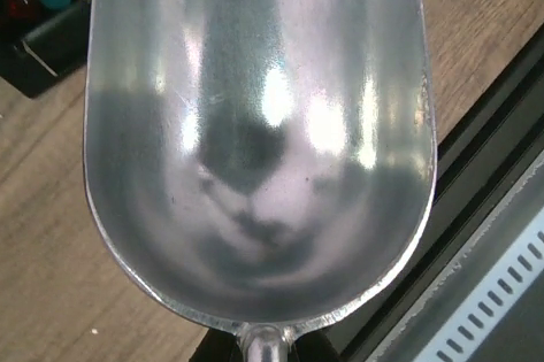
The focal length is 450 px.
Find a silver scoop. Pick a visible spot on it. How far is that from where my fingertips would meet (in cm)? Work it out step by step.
Where the fingertips would meet: pixel (265, 329), depth ≈ 9.5 cm
Silver scoop: pixel (261, 143), depth ≈ 9.1 cm
Ahead = object depth − fingertip depth = 9.1 − 9.5 = -0.4 cm
Right of the fingertips ≈ -0.1 cm
Down from the fingertips ≈ -3.9 cm
Distance = √(ahead² + right² + down²) = √((-0.4)² + (-0.1)² + (-3.9)²) = 3.9 cm
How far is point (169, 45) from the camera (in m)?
0.091
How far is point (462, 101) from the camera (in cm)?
28.3
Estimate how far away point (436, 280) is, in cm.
30.3
